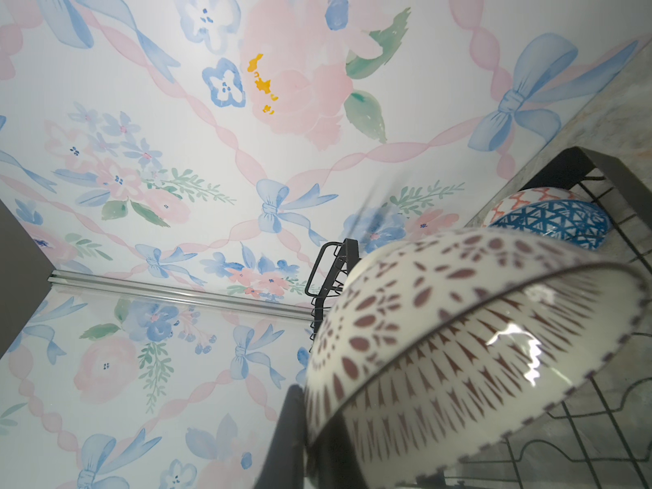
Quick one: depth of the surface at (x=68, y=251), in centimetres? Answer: 67.3 cm, roughly.
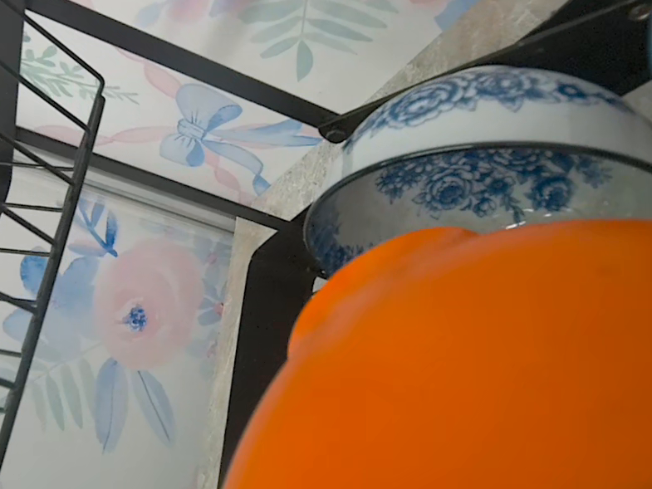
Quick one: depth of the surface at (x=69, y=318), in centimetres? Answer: 56.3 cm, roughly.
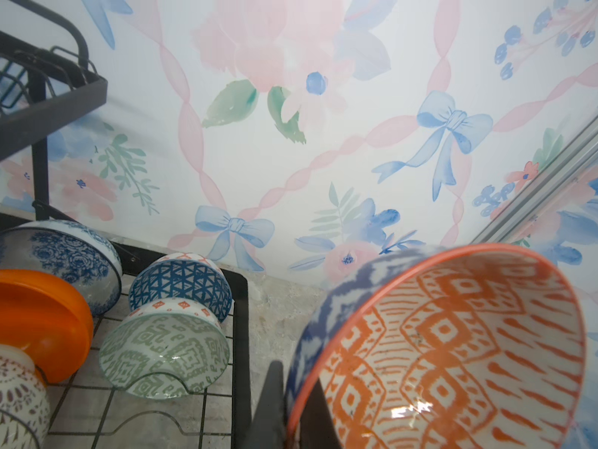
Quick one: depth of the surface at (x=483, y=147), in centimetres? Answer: 46.6 cm, roughly.
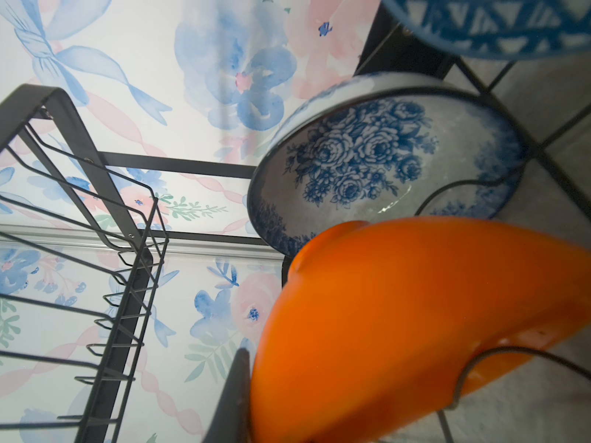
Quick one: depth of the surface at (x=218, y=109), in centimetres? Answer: 31.4 cm, roughly.
